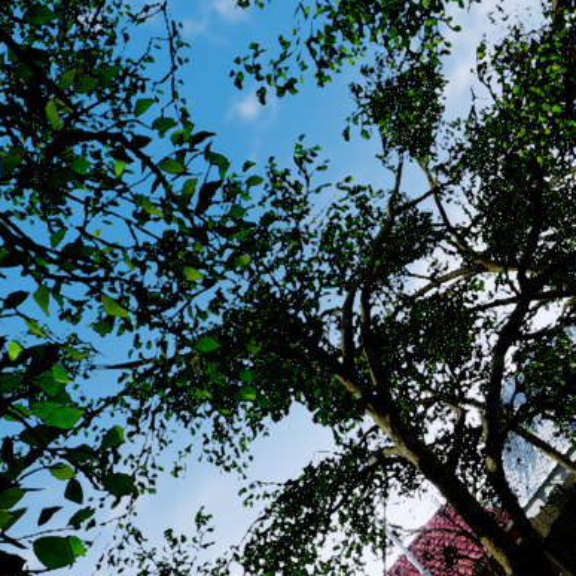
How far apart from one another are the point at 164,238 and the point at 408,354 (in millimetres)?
11455

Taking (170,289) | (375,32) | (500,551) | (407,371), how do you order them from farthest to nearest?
1. (407,371)
2. (500,551)
3. (170,289)
4. (375,32)

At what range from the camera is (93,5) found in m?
6.06

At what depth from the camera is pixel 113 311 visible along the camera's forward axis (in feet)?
6.47

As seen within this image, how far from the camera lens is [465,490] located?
909 centimetres

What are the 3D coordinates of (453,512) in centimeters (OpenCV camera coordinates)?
(1045, 1382, 3311)

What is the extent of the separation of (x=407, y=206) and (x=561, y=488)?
31.7 meters

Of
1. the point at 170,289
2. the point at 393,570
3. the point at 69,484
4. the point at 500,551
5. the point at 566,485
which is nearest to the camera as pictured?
the point at 69,484

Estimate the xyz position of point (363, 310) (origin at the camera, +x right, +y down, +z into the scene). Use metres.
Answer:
(1.71, 0.40, 11.07)

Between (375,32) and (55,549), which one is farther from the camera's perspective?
(375,32)

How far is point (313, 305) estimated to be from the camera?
839 cm

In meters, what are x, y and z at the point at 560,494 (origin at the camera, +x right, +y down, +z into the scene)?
(18.70, 13.74, 35.80)

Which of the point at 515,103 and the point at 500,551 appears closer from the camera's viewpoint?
the point at 500,551

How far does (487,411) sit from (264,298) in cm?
424

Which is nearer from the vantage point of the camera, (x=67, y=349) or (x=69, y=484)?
(x=69, y=484)

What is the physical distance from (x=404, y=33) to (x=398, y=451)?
31.3 feet

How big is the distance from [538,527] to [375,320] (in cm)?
3272

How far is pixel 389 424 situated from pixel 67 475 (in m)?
7.92

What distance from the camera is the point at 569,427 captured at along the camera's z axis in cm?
3467

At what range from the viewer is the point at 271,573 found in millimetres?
9671

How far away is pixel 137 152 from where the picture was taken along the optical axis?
259cm

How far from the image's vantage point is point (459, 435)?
10.1 metres

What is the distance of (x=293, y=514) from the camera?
1132 centimetres
